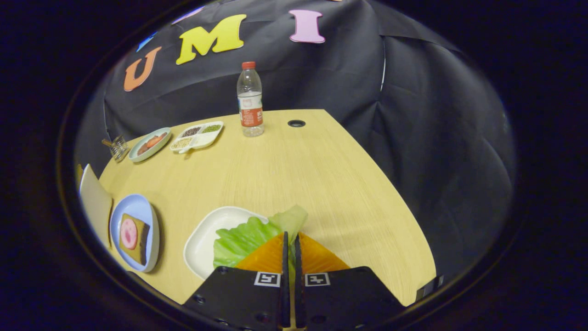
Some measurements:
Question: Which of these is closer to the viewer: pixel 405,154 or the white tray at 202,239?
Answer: white tray at 202,239

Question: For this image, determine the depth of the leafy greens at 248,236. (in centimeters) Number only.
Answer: 14.3

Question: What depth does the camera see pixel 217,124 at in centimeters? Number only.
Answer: 44.0

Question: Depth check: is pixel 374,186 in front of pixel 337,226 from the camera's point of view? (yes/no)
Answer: no

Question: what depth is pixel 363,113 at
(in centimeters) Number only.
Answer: 73.0

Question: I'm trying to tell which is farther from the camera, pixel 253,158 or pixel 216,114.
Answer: pixel 216,114

